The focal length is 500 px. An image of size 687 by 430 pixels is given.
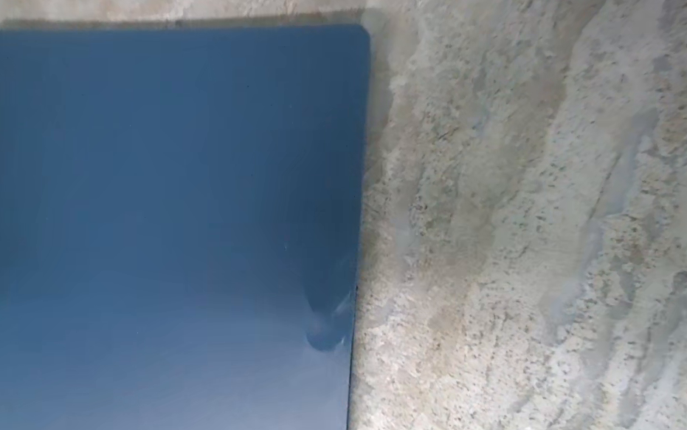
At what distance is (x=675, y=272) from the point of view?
0.159 meters

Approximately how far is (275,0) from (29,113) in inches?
4.17

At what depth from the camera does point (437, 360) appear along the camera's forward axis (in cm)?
16.7

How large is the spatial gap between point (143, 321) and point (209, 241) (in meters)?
0.038

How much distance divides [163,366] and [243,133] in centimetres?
8.4

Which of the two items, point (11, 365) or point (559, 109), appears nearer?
point (559, 109)

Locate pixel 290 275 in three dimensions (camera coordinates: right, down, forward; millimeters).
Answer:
(-19, 19, 171)

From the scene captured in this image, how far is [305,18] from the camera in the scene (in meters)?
0.171

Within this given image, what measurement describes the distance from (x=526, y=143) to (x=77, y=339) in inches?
6.75

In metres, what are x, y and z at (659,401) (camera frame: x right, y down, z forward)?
(0.091, 0.050, 0.160)

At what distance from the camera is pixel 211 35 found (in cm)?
17.4

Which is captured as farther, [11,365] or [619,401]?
[11,365]

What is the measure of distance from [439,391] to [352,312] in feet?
0.117

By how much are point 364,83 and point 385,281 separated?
0.203 ft

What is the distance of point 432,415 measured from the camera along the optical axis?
0.167m

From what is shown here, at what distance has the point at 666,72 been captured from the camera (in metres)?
0.159

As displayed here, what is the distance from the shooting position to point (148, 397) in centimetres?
17.8

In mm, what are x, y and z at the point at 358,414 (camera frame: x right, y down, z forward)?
(4, 61, 170)

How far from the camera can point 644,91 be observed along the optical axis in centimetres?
15.9

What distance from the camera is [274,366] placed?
0.563ft
